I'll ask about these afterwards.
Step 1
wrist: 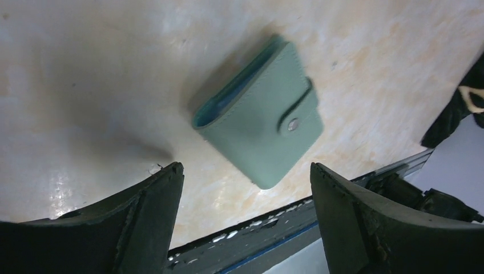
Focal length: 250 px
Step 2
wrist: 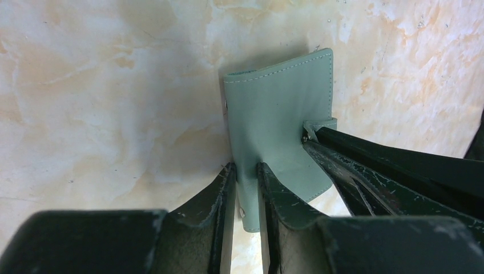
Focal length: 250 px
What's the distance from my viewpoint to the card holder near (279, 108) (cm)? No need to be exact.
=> 14
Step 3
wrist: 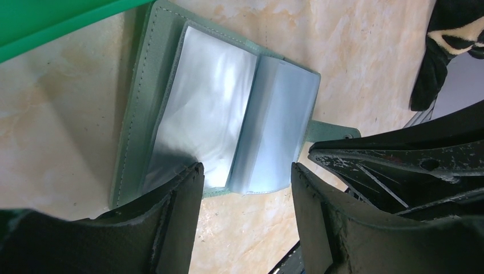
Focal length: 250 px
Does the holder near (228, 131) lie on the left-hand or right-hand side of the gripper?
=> left
